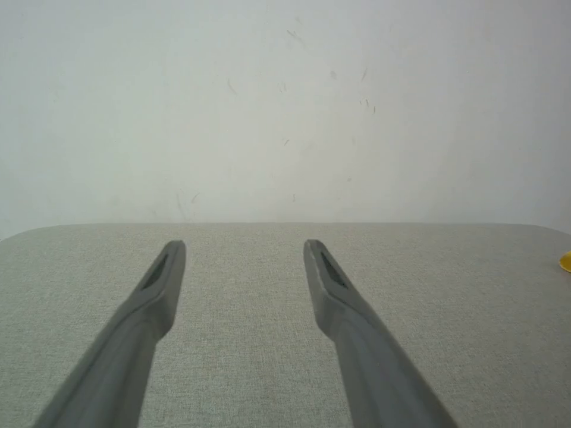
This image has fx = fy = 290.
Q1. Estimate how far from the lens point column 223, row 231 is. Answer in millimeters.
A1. The camera is 487 millimeters from point column 223, row 231.

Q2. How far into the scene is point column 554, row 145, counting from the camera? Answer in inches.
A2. Maybe 29.3 inches.

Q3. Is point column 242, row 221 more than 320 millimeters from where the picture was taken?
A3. yes

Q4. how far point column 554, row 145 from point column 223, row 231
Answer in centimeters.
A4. Straight line: 81.4 centimeters.

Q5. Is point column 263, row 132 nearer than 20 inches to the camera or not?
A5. no

